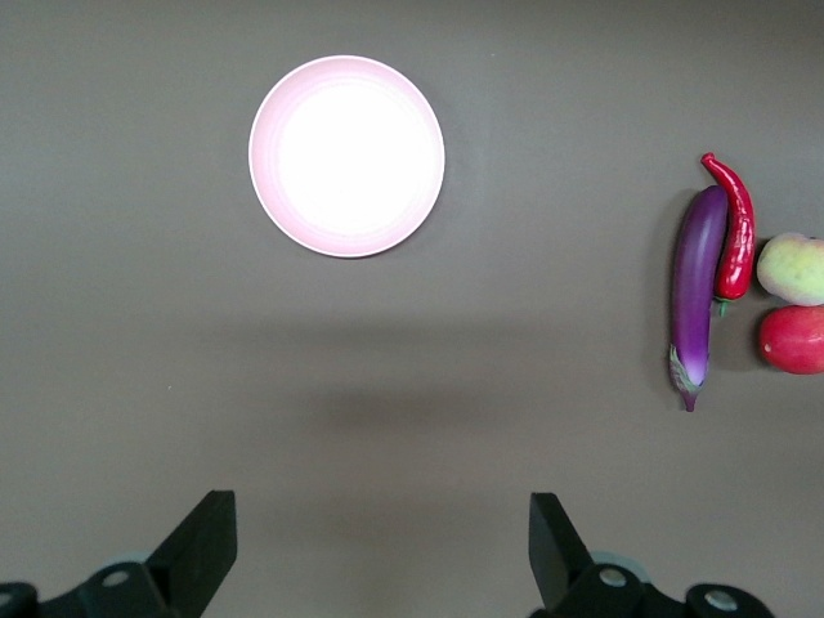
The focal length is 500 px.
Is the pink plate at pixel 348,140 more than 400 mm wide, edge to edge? No.
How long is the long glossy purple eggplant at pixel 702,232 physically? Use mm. Somewhere around 229 mm.
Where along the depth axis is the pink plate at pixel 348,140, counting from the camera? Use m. The pink plate at pixel 348,140 sits about 0.515 m away.
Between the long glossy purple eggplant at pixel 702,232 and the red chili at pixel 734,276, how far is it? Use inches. Somewhere around 2.6 in.
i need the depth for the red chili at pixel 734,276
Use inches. The camera is 21.1 in from the red chili at pixel 734,276.
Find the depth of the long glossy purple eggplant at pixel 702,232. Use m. Maybe 0.519 m.
